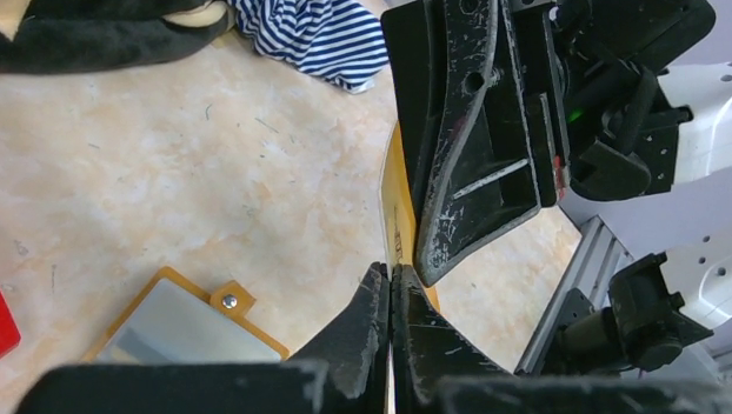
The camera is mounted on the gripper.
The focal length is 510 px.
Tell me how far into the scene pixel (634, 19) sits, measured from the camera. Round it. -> Roughly 25 cm.
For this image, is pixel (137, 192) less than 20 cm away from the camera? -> No.
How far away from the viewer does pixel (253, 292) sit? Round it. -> Roughly 38 cm.
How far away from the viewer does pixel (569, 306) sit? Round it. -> Roughly 60 cm.
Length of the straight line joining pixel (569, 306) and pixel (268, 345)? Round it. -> Roughly 40 cm.
